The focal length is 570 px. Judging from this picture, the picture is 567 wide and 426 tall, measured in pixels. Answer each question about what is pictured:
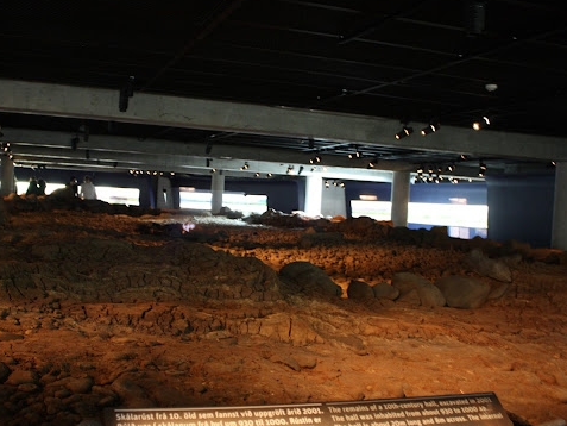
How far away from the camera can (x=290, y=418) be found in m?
3.67

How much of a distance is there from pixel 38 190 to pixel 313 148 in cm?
1993

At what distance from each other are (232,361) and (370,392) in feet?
5.26

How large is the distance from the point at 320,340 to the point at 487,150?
12.7m

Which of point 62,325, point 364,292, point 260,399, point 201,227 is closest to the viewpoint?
point 260,399

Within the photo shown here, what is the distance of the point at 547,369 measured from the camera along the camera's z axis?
26.6 feet

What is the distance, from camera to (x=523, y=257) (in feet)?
59.7

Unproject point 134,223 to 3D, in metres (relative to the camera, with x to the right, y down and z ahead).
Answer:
(-6.60, 0.45, 24.98)

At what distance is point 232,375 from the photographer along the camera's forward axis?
19.9ft

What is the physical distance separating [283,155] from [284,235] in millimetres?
5837

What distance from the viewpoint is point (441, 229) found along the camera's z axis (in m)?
24.7

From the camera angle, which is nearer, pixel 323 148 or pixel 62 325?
pixel 62 325

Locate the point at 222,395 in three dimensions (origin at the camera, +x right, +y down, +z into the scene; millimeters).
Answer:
(-580, 1741, 5396)

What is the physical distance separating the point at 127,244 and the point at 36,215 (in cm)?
1278

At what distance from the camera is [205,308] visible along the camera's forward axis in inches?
357

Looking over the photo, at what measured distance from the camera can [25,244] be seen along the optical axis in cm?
1104

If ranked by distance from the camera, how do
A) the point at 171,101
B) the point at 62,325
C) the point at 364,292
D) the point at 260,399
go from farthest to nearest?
the point at 171,101, the point at 364,292, the point at 62,325, the point at 260,399

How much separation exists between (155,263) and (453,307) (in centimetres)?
627

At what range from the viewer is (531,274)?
13522mm

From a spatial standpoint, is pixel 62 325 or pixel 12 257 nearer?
pixel 62 325

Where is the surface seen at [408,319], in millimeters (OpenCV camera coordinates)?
(2232, 1907, 10276)

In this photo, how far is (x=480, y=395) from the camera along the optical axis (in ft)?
14.0

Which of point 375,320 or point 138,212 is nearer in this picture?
point 375,320
